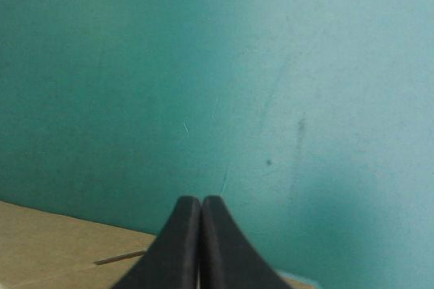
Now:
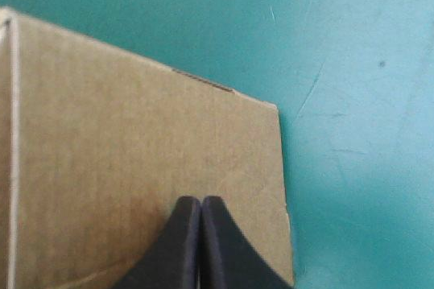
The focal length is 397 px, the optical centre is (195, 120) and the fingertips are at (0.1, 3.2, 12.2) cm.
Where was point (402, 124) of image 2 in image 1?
[289, 207]
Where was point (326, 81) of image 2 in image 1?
[233, 178]
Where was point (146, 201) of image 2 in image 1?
out of view
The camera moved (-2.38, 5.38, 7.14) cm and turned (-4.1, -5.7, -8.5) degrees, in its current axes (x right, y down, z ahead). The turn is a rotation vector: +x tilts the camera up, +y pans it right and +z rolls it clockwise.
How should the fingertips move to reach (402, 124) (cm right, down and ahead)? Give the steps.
Match in image 1: (289, 207)
Lens distortion: small
Without the rotation = (289, 207) rotated by (4.1, 5.7, 8.5) degrees = (318, 196)
Shift in x = 318 - 402 = -84 px
Pixels from centre = 318 - 195 = 123 px
Depth = (focal length * move right - pixels from centre * move ahead) / shift = (397 * (-2.38) - 123 * 7.14) / (-84) = (-944.86 - 878.22) / (-84) = -1823.08 / (-84) = 21.7 cm
Right of the camera = (x - centre x) * depth / focal length = (402 - 195) * 21.7 / 397 = 11.3 cm
Down from the camera = (y - centre y) * depth / focal length = (124 - 120) * 21.7 / 397 = 0.2 cm
Offset = (right, down, depth) - fingertips = (11.3, 0.2, 21.7) - (0.1, 3.2, 12.2) = (11.2, -3.0, 9.5) cm
Would the fingertips close on that exact spot? no
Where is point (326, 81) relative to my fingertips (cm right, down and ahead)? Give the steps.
Match in image 1: (233, 178)
Lens distortion: small
Without the rotation = (233, 178) rotated by (4.1, 5.7, 8.5) degrees = (266, 158)
Shift in y = 158 - 81 = 77 px
Pixels from centre = 158 - 120 = 38 px
Depth = (focal length * move down - pixels from centre * move ahead) / shift = (397 * 5.38 - 38 * 7.14) / 77 = (2135.86 - 271.32) / 77 = 1864.54 / 77 = 24.2 cm
Right of the camera = (x - centre x) * depth / focal length = (326 - 195) * 24.2 / 397 = 8.0 cm
Down from the camera = (y - centre y) * depth / focal length = (81 - 120) * 24.2 / 397 = -2.4 cm
Offset = (right, down, depth) - fingertips = (8.0, -2.4, 24.2) - (0.1, 3.2, 12.2) = (7.9, -5.6, 12.0) cm
Would the fingertips close on that exact spot? no
